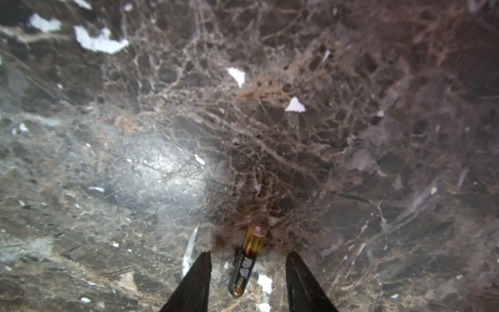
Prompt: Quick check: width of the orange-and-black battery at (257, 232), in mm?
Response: 11 mm.

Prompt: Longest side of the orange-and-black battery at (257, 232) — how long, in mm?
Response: 43 mm.

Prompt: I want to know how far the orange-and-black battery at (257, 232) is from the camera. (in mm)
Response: 97 mm.

